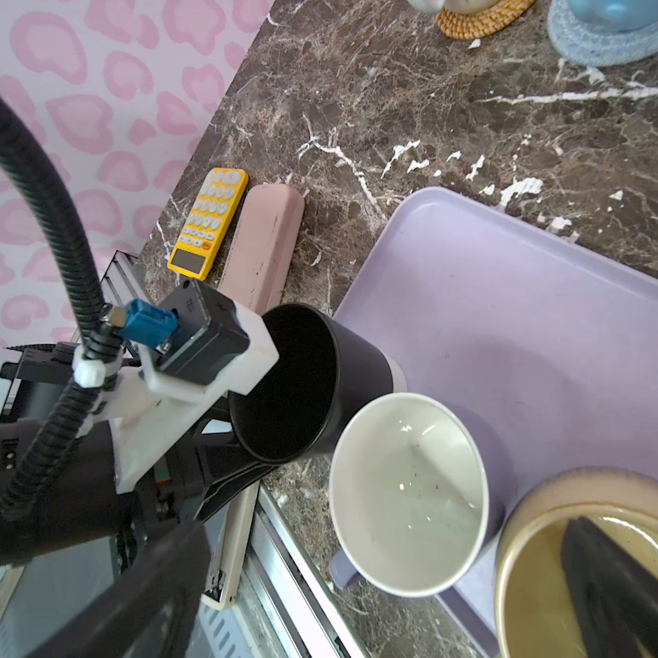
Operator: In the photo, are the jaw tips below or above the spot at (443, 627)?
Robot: In the photo, the jaw tips are above the spot at (443, 627).
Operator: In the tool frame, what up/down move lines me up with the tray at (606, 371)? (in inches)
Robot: It's 1.3 inches down in the gripper's frame.
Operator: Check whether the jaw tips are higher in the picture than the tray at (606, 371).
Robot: No.
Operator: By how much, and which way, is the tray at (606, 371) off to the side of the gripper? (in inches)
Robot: 5.4 inches to the right.
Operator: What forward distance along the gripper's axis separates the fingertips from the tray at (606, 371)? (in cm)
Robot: Around 12.3 centimetres forward.
